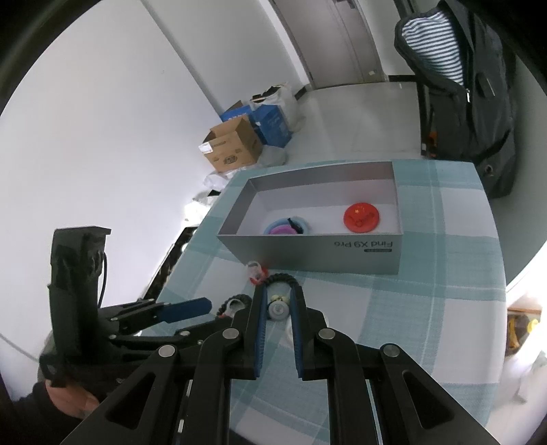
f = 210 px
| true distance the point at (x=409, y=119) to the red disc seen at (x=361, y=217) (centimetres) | 131.6 |
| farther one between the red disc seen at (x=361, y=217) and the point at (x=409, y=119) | point at (x=409, y=119) |
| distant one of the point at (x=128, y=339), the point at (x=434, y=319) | point at (x=434, y=319) |
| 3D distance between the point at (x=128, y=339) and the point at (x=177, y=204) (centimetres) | 105.5 |
